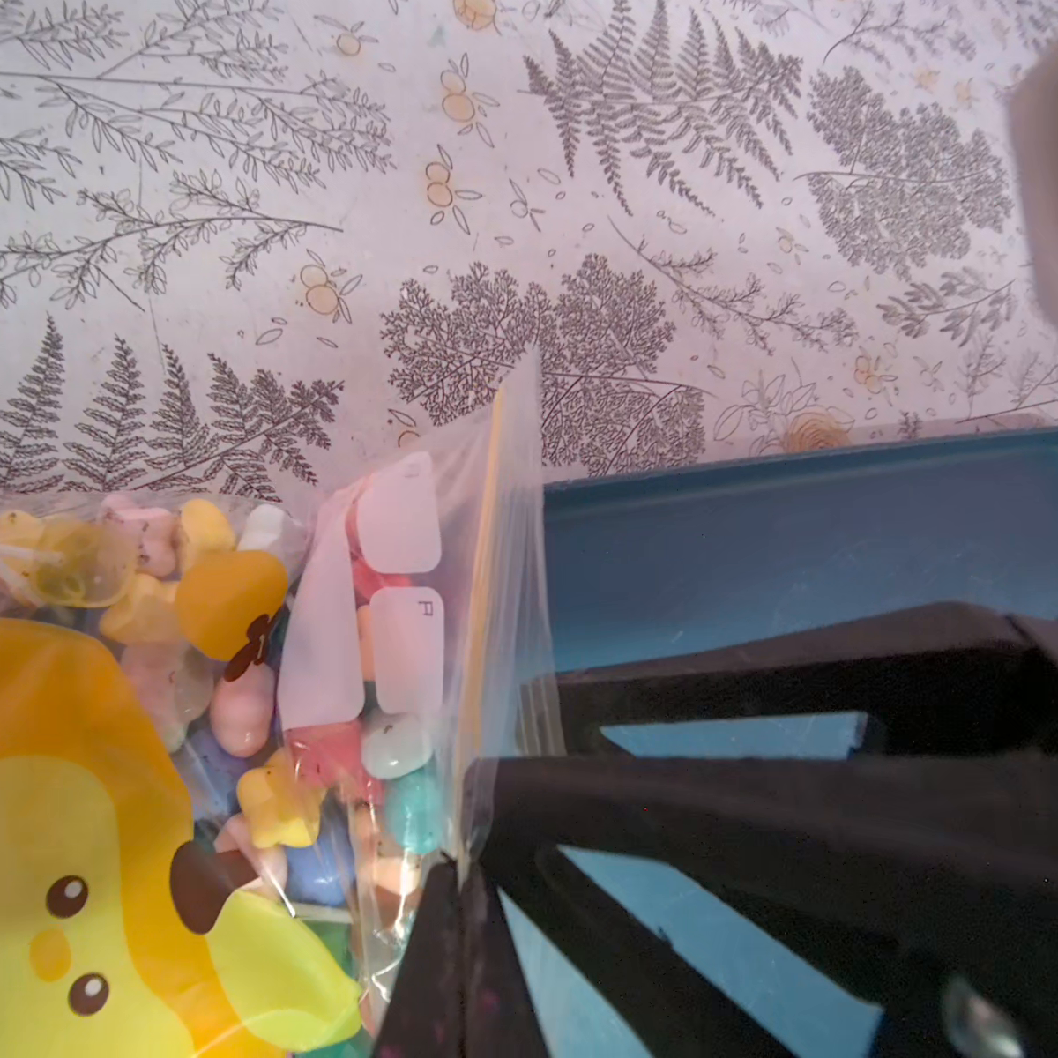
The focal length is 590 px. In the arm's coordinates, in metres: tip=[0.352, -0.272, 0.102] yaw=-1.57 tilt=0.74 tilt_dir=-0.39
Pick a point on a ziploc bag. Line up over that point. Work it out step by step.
Ziploc bag: pixel (54, 916)
Where the gripper would land: (371, 789)
Gap right in the picture ≈ -0.068 m
Gap up in the picture ≈ -0.012 m
Picture right, in the arm's axes = (cos(yaw), sin(yaw)) = (cos(-1.57), sin(-1.57)) = (0.001, -1.000)
Picture up, in the arm's axes = (-sin(yaw), cos(yaw)) = (1.000, 0.001)
Move = gap right * picture right + gap up * picture up = -0.068 * (0.001, -1.000) + (-0.012) * (1.000, 0.001) = (-0.012, 0.068) m
Goal = tip + move = (0.352, -0.272) + (-0.012, 0.068) = (0.340, -0.204) m
Length of the move = sqrt((-0.012)^2 + 0.068^2) = 0.069 m
Lined up before the move (within 0.02 m)? 0.069 >= 0.02, so no
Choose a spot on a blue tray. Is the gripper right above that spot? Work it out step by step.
Blue tray: pixel (724, 553)
Where the gripper would land: (371, 789)
Gap right in the picture ≈ 0.132 m
Gap up in the picture ≈ 0.073 m
Picture right, in the arm's axes = (cos(yaw), sin(yaw)) = (cos(-1.57), sin(-1.57)) = (0.001, -1.000)
Picture up, in the arm's axes = (-sin(yaw), cos(yaw)) = (1.000, 0.001)
Move = gap right * picture right + gap up * picture up = 0.132 * (0.001, -1.000) + 0.073 * (1.000, 0.001) = (0.073, -0.132) m
Goal = tip + move = (0.352, -0.272) + (0.073, -0.132) = (0.425, -0.404) m
Length of the move = sqrt(0.073^2 + (-0.132)^2) = 0.151 m
Lined up (within 0.02 m)? 0.151 >= 0.02, so no
